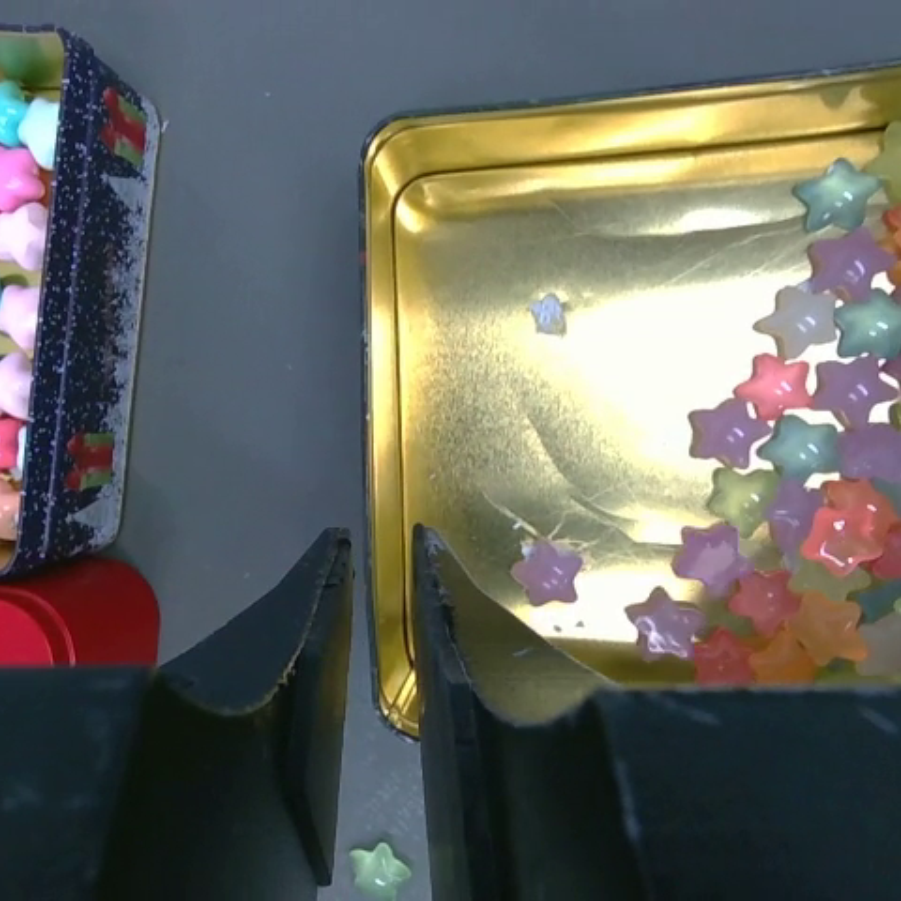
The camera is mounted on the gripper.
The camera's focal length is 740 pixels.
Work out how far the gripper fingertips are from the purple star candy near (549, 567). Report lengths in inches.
4.1 inches.
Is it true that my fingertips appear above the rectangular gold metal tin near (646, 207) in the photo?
No.
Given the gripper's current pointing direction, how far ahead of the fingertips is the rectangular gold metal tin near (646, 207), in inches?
4.9 inches.
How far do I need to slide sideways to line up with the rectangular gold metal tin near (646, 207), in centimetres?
Right: 8.3 centimetres.
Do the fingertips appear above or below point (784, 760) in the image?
Above.
